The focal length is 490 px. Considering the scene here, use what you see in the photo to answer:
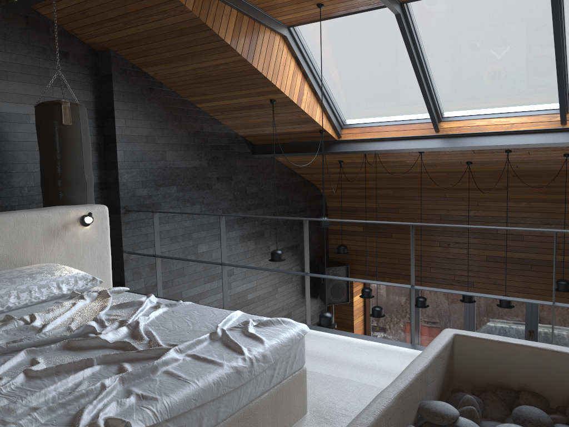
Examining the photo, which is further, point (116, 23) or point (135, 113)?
point (135, 113)

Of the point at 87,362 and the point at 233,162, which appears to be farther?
the point at 233,162

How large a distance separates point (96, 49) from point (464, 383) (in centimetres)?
485

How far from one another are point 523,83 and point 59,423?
521cm

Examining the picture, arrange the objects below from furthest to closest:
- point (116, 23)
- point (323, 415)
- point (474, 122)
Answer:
point (474, 122)
point (116, 23)
point (323, 415)

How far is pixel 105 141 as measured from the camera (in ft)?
17.7

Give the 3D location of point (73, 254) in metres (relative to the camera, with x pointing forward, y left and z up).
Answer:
(3.44, 1.48, -0.29)

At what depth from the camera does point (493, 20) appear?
4653 millimetres

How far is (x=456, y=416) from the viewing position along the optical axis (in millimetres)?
1794

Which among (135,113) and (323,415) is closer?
(323,415)

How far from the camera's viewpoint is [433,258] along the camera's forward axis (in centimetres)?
821

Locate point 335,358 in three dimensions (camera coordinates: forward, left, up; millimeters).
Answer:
(3458, -357, -1027)

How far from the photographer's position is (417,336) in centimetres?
899

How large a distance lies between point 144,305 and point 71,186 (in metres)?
2.07

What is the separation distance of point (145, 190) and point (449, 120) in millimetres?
3634

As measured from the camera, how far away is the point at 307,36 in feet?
18.3

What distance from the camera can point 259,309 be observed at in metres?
7.56

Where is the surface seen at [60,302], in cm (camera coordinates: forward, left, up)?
(277, 126, -50)

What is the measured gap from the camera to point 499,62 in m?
5.01

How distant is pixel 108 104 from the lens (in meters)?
5.31

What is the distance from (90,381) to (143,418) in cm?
35

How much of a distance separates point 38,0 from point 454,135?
14.6ft

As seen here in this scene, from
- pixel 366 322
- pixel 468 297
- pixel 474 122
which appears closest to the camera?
pixel 474 122
